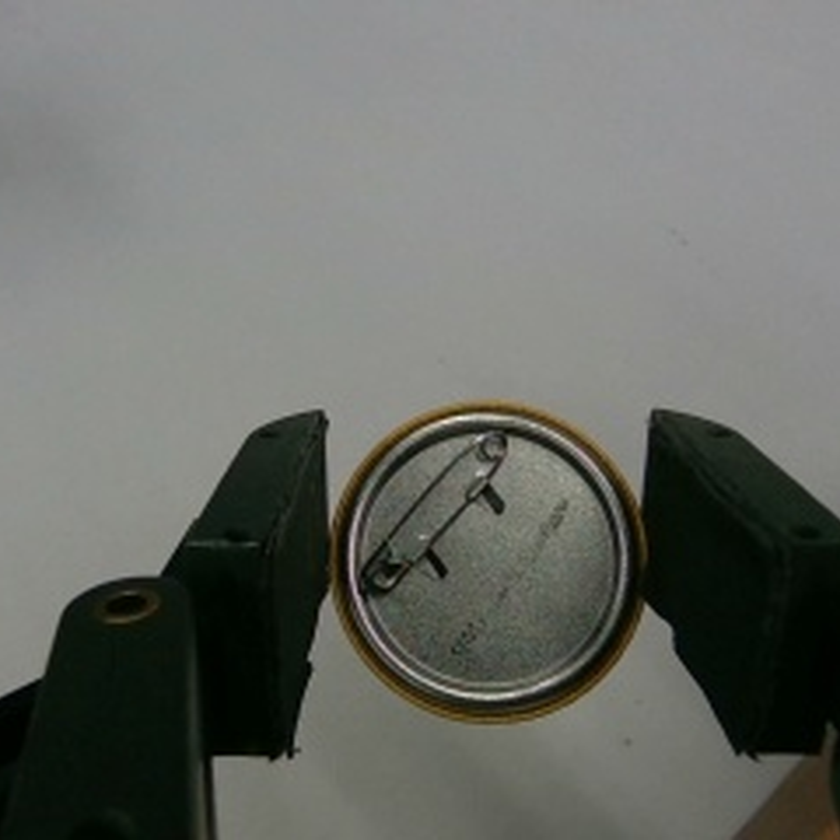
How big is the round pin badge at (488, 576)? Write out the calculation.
Real size ≈ 3.6 cm
Edges: (488, 404), (488, 719)
Apparent size = 719 - 404 = 315 px
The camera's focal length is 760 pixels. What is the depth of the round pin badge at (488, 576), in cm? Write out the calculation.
Distance = focal length · real size / apparent size = 760 · 3.6 / 315 = 8.7 cm
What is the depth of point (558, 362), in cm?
23.0
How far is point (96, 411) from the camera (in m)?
0.231
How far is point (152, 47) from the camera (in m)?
0.338
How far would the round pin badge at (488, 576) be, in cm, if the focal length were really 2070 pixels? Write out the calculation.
Distance = focal length · real size / apparent size = 2070 · 3.6 / 315 = 23.7 cm
